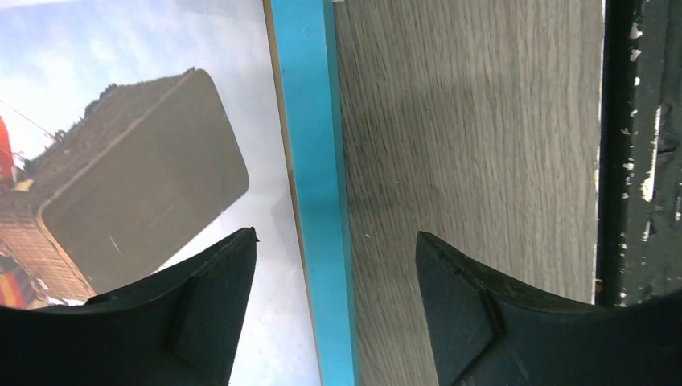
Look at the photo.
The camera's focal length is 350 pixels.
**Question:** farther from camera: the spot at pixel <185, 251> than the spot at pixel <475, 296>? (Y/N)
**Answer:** Y

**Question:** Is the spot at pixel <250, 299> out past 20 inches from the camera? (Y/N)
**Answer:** N

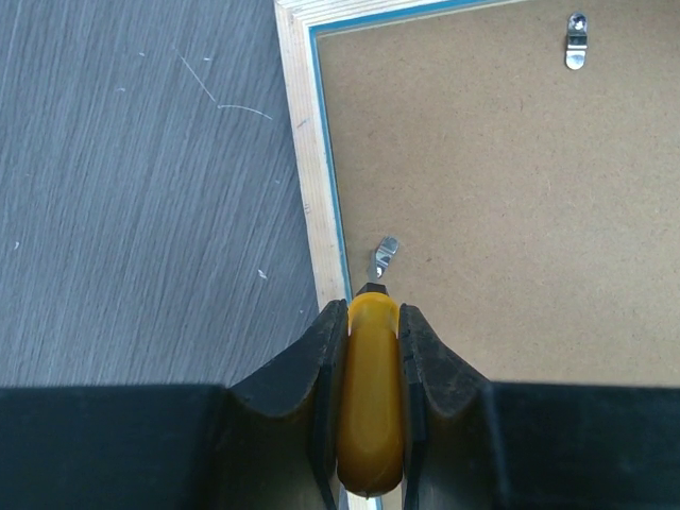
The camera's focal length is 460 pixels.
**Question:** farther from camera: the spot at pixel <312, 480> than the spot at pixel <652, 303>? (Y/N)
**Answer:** N

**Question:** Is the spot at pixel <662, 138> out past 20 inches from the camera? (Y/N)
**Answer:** N

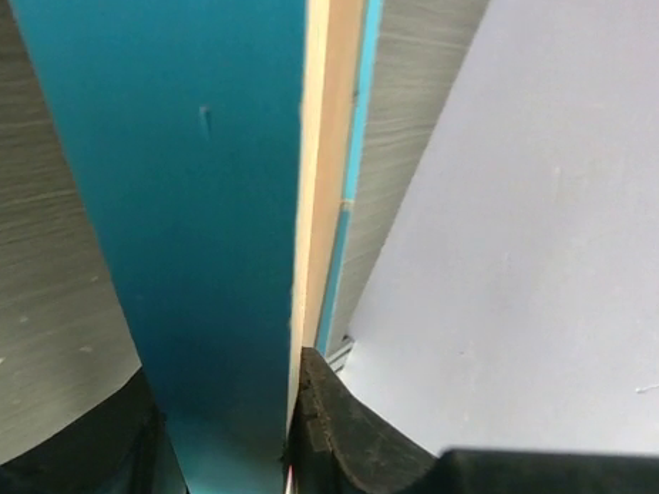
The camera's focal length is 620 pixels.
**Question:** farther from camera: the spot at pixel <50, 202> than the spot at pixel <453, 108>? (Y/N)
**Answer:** N

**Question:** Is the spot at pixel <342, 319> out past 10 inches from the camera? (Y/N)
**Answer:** Y

